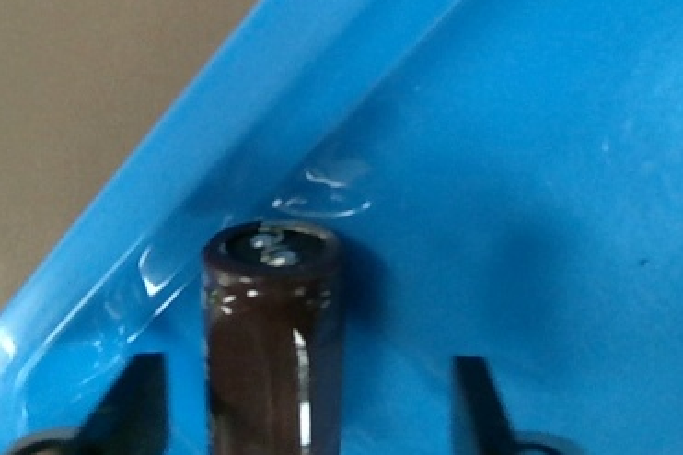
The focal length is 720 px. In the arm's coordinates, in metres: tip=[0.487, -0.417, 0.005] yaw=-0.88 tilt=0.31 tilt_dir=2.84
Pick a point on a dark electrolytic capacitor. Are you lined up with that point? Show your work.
Dark electrolytic capacitor: at (269, 271)
Going straight down, the gripper lands at: (307, 412)
Error right in the image ≈ 0.003 m
Error up in the image ≈ 0.046 m
Image right, in the arm's axes = (cos(yaw), sin(yaw)) = (cos(-0.88), sin(-0.88)) = (0.637, -0.771)
Image up, in the arm's axes = (-sin(yaw), cos(yaw)) = (0.771, 0.637)
Move = error right × image right + error up × image up = 0.003 × (0.637, -0.771) + 0.046 × (0.771, 0.637) = (0.037, 0.027) m
New position = tip + move = (0.487, -0.417) + (0.037, 0.027) = (0.524, -0.390) m
Length of the move = √(0.037² + 0.027²) = 0.046 m
Lined up (within 0.02 m)? 0.046 ≥ 0.02, so no
